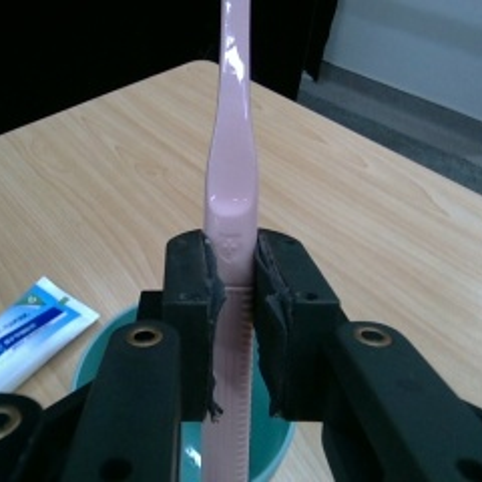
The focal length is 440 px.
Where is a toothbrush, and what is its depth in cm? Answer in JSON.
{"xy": [231, 163], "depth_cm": 9.6}
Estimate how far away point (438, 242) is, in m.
0.345
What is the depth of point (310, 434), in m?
0.248
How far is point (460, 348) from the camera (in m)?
0.281
